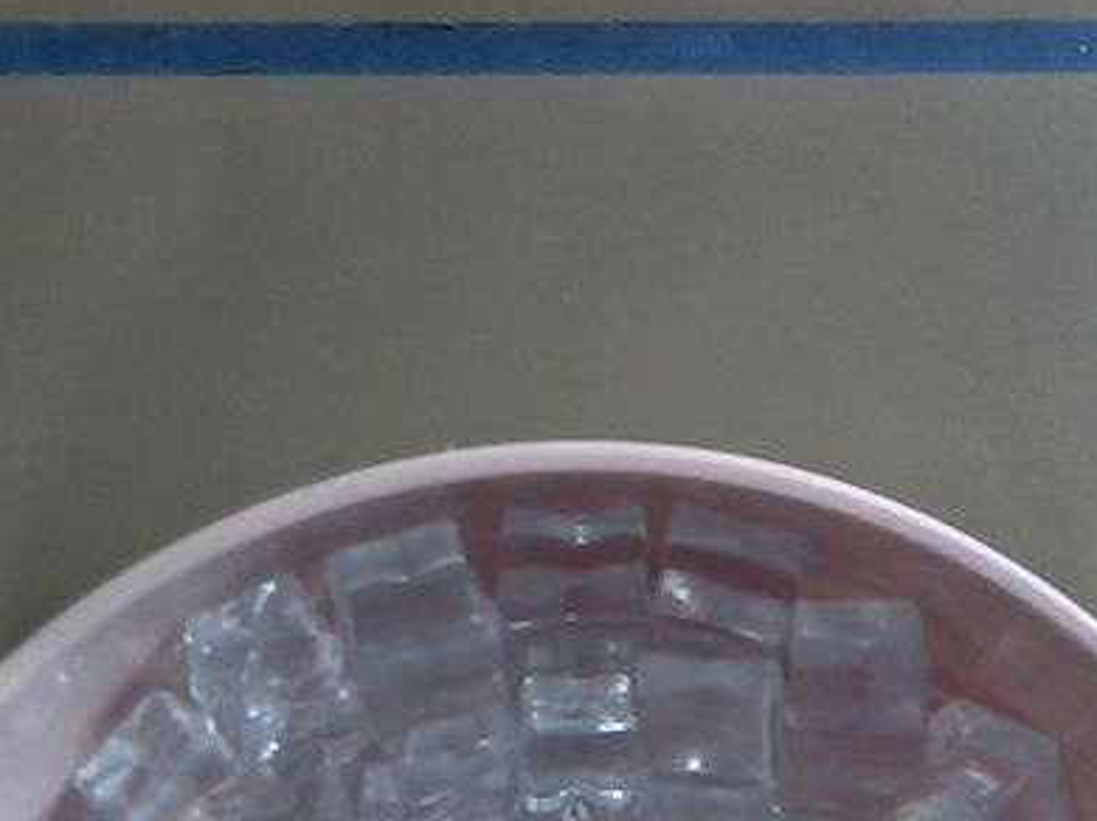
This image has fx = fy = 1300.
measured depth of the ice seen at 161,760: 197 millimetres
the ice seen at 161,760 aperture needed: 21 millimetres
